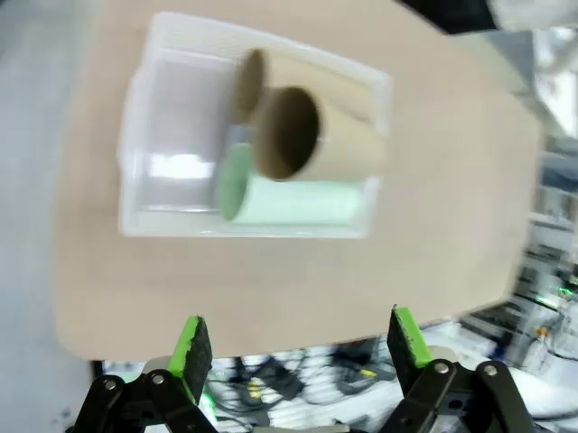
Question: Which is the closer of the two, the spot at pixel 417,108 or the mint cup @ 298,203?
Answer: The mint cup @ 298,203

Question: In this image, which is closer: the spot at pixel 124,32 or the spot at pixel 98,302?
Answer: The spot at pixel 124,32

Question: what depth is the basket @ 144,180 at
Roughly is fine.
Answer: 13 inches

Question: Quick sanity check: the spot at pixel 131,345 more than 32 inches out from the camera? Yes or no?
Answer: No

